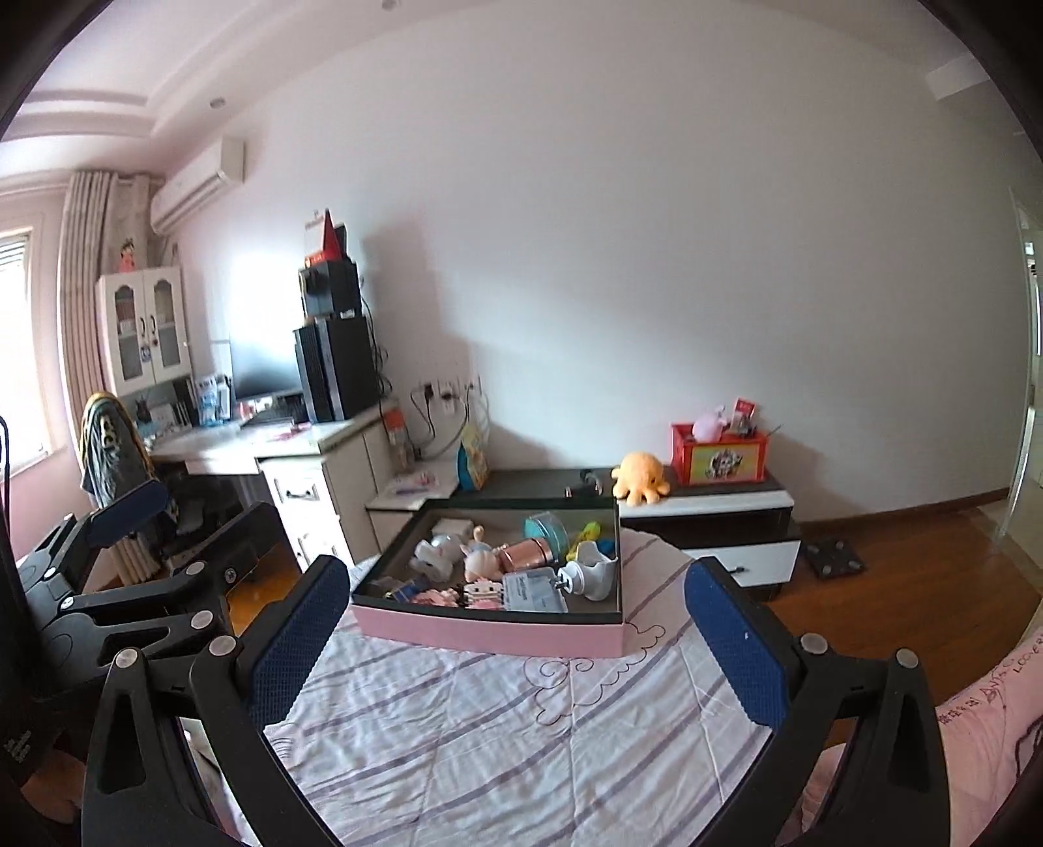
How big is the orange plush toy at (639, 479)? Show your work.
True size ≈ 15.0 cm
Endpoints: (636, 452), (642, 498)
Size in the image = √((642 - 636)² + (498 - 452)²) = 46 px
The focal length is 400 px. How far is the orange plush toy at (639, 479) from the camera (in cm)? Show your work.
Depth = focal length · true size / size in the image = 400 · 15.0 / 46 = 130.4 cm
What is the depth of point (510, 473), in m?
1.605
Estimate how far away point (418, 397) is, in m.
1.604
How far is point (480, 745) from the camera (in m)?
0.261
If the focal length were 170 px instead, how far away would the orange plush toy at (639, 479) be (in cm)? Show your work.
Depth = focal length · true size / size in the image = 170 · 15.0 / 46 = 55.4 cm
